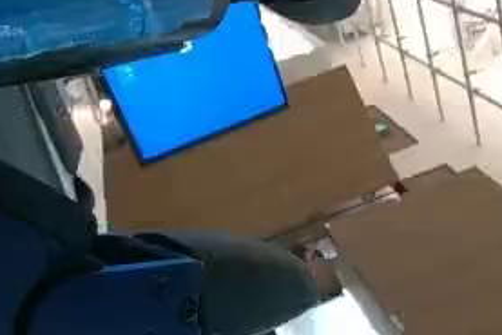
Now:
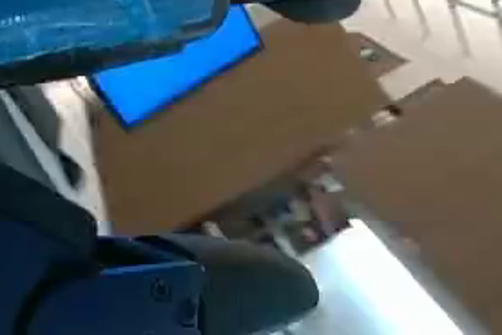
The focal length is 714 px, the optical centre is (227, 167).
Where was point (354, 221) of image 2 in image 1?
[345, 290]
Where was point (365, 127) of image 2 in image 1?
[368, 200]
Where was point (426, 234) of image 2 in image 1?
[414, 315]
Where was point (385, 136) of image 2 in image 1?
[386, 210]
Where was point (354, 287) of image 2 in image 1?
out of view
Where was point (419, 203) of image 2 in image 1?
[411, 283]
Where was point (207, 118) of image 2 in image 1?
[215, 165]
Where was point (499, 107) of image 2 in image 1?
out of view
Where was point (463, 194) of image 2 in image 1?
[455, 282]
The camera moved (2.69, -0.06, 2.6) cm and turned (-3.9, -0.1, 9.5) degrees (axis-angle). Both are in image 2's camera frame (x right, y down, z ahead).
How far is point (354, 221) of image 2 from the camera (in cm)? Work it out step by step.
In image 1: (345, 290)
Lens distortion: small
Corrected for the turn = (345, 290) rotated by (3.9, 0.1, -9.5) degrees = (360, 220)
Parallax in x = 360 - 354 = 6 px, too small to triangulate
Estimated depth ≈ 361.7 cm
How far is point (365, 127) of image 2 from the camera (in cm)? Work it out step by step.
In image 1: (368, 200)
Lens distortion: small
Corrected for the turn = (368, 200) rotated by (3.9, 0.1, -9.5) degrees = (369, 128)
Parallax in x = 369 - 365 = 4 px, too small to triangulate
Estimated depth ≈ 406.8 cm
